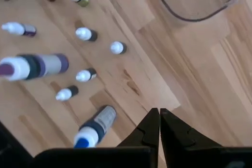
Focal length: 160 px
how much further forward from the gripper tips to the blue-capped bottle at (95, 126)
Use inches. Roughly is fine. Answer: Estimated 3 inches.
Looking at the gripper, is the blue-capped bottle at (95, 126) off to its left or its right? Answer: My answer: left.
